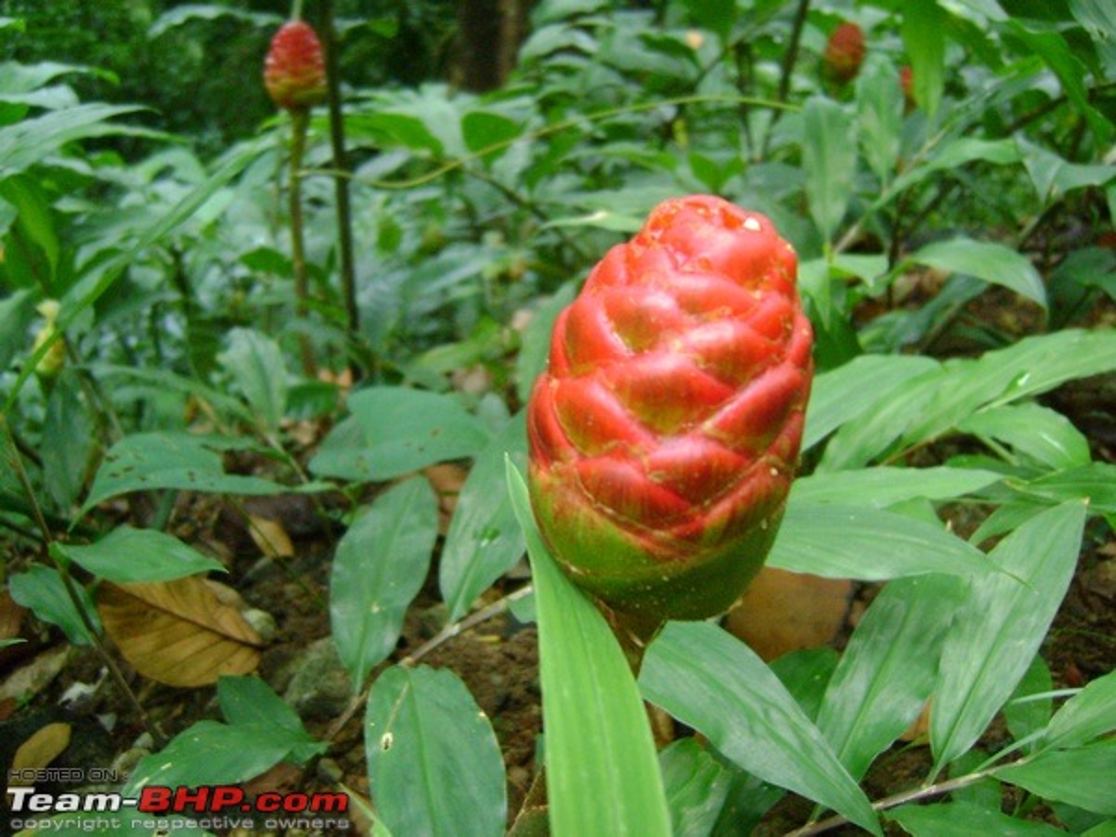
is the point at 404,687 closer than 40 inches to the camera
yes
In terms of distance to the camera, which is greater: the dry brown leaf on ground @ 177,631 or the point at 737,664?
the dry brown leaf on ground @ 177,631
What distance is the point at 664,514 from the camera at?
18.2 inches
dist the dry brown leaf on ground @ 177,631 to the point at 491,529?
7.0 inches
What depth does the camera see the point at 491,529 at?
25.4 inches
